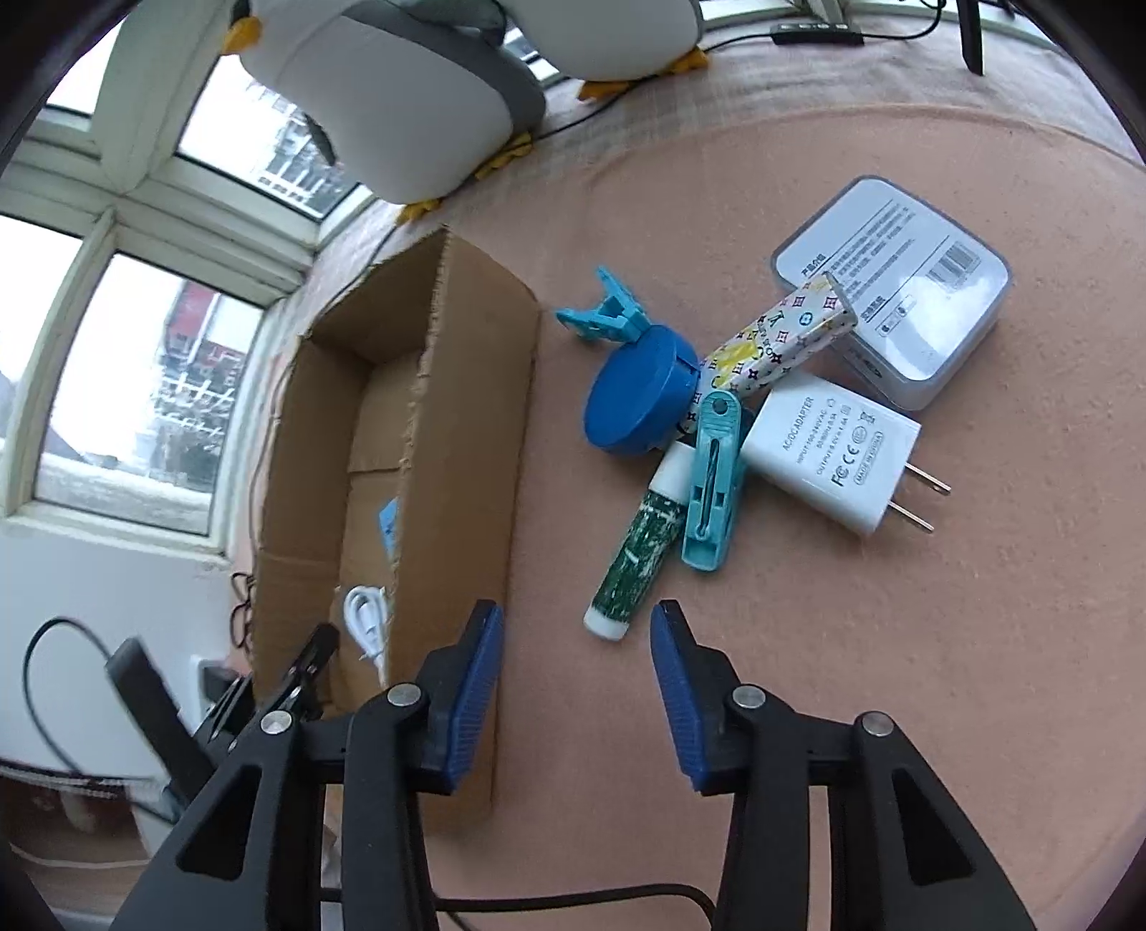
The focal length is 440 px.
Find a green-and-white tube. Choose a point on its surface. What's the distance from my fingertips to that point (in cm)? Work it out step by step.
Where the fingertips would meet: at (578, 618), depth ~ 12.9 cm
Green-and-white tube: at (662, 512), depth ~ 14.0 cm
Forward = object depth - fingertip depth = 14.0 - 12.9 = 1.1 cm
Right of the fingertips ~ 2.7 cm
Down from the fingertips ~ -3.2 cm
Total distance = sqrt(forward**2 + right**2 + down**2) = sqrt(1.1**2 + 2.7**2 + (-3.2)**2) = 4.3 cm
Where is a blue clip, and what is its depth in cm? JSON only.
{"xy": [718, 470], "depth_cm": 12.5}
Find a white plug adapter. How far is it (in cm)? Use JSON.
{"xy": [825, 444], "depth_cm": 10.8}
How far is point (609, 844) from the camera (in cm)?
13.8
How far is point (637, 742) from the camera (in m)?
0.143
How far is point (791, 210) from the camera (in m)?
0.144
